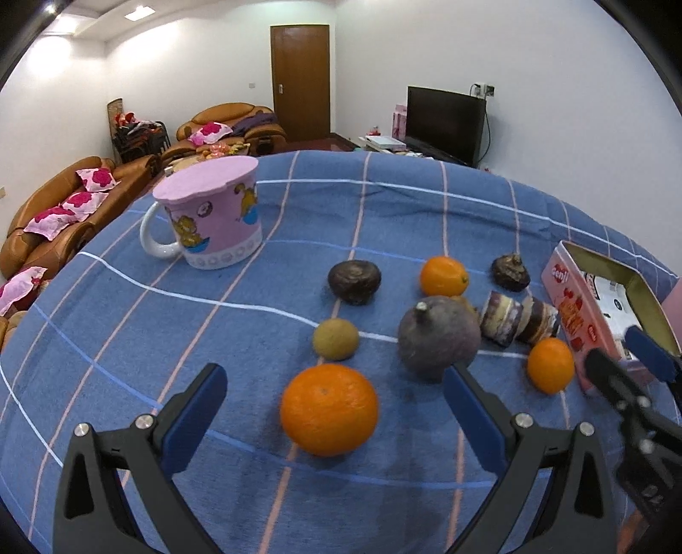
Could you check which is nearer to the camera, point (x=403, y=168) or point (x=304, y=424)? point (x=304, y=424)
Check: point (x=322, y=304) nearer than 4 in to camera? No
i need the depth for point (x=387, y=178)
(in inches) 10.6
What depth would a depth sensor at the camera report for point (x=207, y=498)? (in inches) 3.6
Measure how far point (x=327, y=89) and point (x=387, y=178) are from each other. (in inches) 168.6
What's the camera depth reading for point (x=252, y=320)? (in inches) 7.0
